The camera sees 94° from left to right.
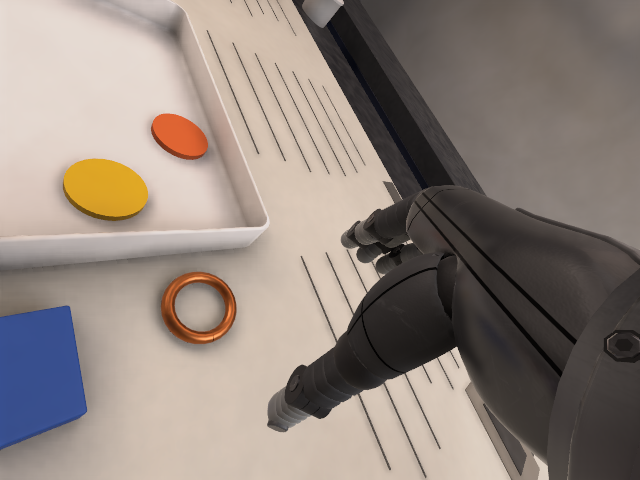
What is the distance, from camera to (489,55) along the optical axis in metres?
1.883

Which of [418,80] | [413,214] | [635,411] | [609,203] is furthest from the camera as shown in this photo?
[418,80]

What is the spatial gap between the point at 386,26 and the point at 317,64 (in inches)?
76.25

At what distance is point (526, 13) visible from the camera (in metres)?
1.744

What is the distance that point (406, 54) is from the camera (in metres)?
2.243

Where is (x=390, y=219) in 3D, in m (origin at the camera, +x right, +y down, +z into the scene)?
(0.031, -0.009, 0.133)

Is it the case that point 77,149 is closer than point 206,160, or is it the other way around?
point 77,149

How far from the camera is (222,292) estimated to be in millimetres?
320

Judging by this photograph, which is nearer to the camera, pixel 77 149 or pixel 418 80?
pixel 77 149

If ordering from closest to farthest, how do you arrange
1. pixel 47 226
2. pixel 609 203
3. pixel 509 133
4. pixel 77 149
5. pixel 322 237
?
pixel 47 226
pixel 77 149
pixel 322 237
pixel 609 203
pixel 509 133

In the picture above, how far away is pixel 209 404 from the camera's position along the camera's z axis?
0.268 m

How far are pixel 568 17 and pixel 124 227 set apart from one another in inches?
92.81

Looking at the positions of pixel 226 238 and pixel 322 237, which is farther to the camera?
pixel 322 237

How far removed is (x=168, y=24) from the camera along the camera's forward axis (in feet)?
1.561

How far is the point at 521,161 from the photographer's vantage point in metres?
1.806

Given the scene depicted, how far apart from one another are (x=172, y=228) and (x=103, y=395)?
0.531ft

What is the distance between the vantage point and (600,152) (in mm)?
1572

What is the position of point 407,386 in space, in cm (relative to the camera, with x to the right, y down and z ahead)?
(13.1, 21.9, 44.9)

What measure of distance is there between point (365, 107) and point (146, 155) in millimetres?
875

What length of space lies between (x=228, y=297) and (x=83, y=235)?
0.140 meters

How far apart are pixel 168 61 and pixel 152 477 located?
509mm

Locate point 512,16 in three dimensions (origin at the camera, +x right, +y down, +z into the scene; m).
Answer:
(1.150, -1.335, 1.790)

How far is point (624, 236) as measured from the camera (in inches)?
60.33
